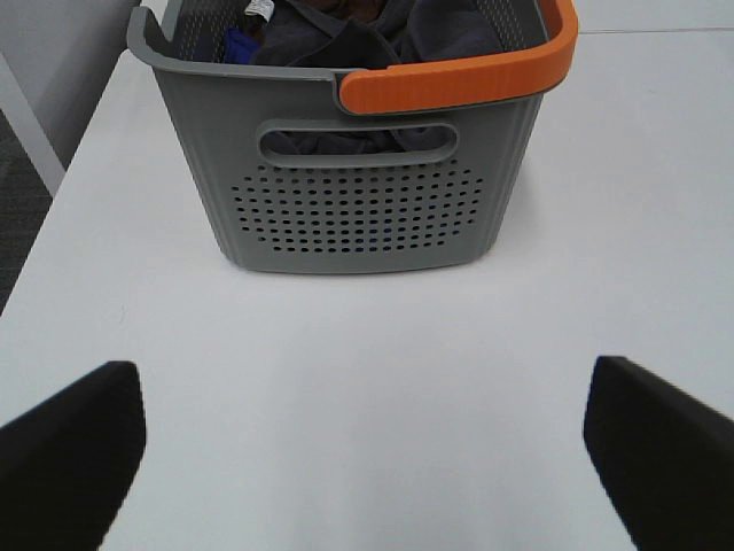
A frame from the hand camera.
What depth would a depth sensor at the camera report for the surface at (x=670, y=433)? Round it.
-> 4 in
Estimate depth: the dark navy-grey soft cloth towel near (x=447, y=28).
Options: 11 in | 20 in | 6 in | 3 in
-> 20 in
farther from camera: the surface at (x=726, y=79) than the surface at (x=723, y=184)?
Options: No | Yes
-> Yes
How far away from the viewer does the surface at (x=439, y=311) sit?
Options: 6 in | 10 in | 17 in
-> 17 in
Distance, the dark navy-grey soft cloth towel near (x=447, y=28) to the surface at (x=723, y=184)?
Options: 11 in | 7 in
-> 11 in
Which of the surface at (x=221, y=46) and the surface at (x=411, y=79) is at the front, depth-wise?
Options: the surface at (x=221, y=46) | the surface at (x=411, y=79)
-> the surface at (x=411, y=79)
In three-dimensional space, how far apart are the surface at (x=670, y=433) and the surface at (x=411, y=79)?
Options: 9 in | 4 in
-> 9 in
